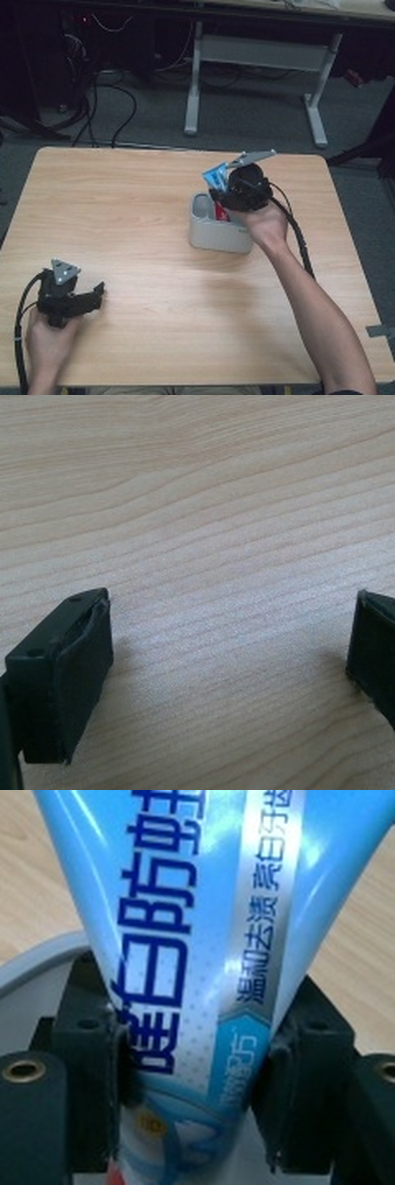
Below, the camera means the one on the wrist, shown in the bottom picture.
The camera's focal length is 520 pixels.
Identify the one closer to the camera: point (x=365, y=1006) or point (x=310, y=1100).
point (x=310, y=1100)
Identify the one closer to the camera: the blue toothpaste tube at (x=206, y=913) or point (x=343, y=987).
blue toothpaste tube at (x=206, y=913)
Estimate depth: point (x=302, y=1095). (in inches) Round it. Leave out the unit.
3
How much distance separates the camera from point (x=334, y=850)? (in inches) Round it. Leave out the unit.
3
What's the spatial distance between the blue toothpaste tube at (x=206, y=913) and point (x=343, y=987)? (in inches) Round it. Leave out the unit.
9
Tell me if point (x=39, y=1097) is beyond 2 inches from the camera. Yes or no?
Yes.
